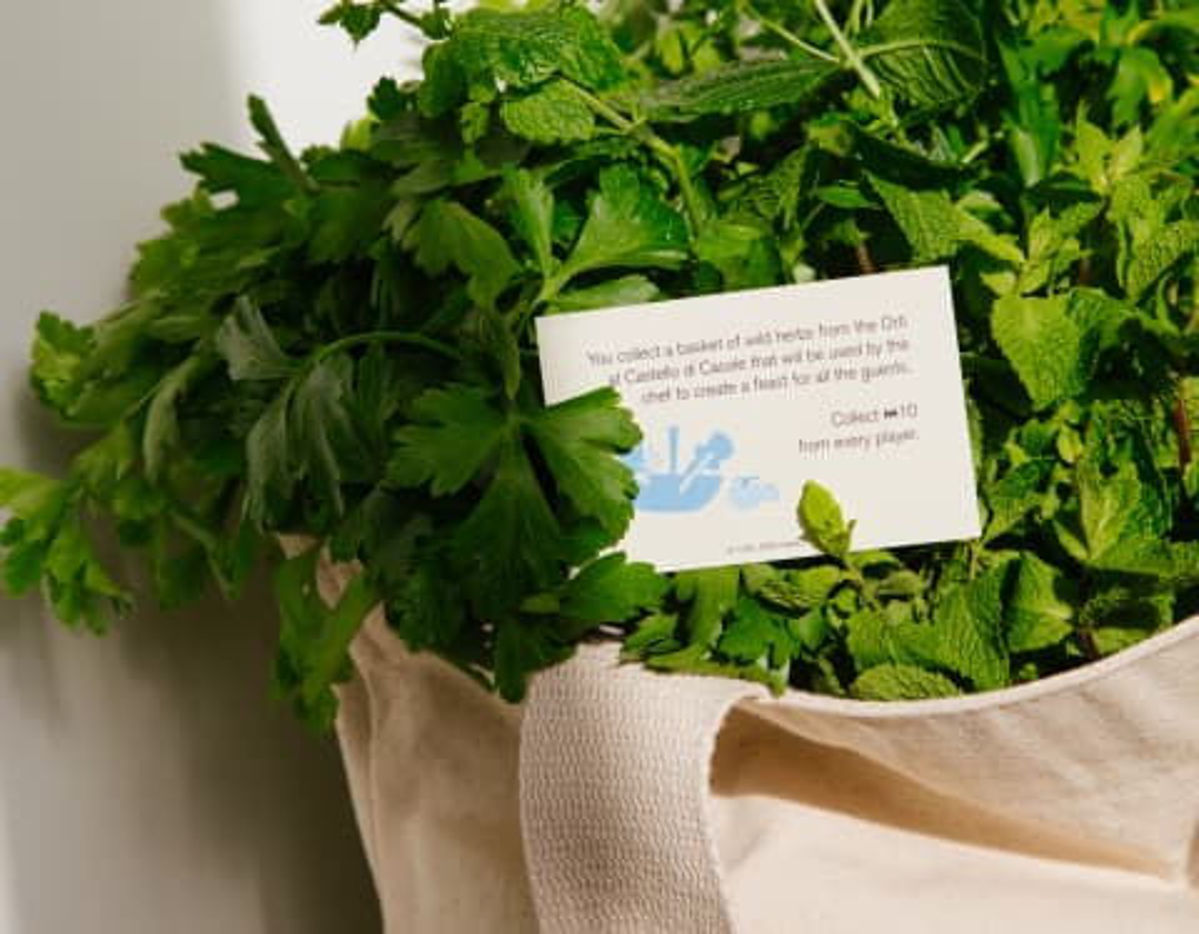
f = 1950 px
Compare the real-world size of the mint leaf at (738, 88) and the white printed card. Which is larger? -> white printed card
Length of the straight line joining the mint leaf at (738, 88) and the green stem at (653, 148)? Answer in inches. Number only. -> 0.9
